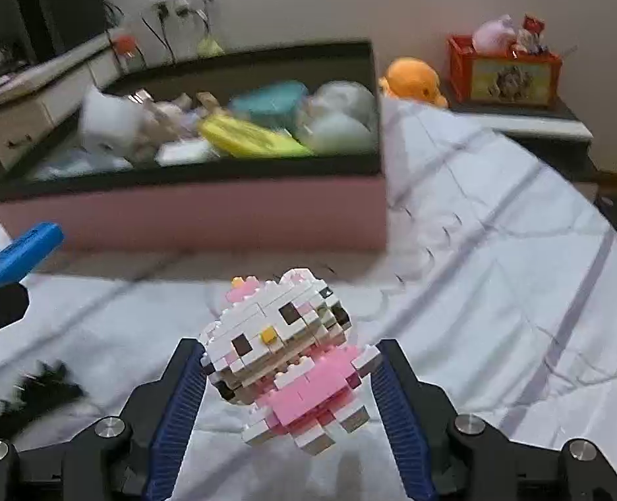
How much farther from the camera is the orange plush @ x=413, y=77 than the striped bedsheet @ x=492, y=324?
78.7 centimeters

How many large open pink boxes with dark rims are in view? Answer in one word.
One

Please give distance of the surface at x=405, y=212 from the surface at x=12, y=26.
157.2 centimeters

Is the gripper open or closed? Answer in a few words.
Partly open, fingers apart

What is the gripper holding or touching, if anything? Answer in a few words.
A pink and white toy-brick figure

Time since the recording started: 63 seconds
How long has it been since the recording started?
It has been 63 seconds since the recording started.

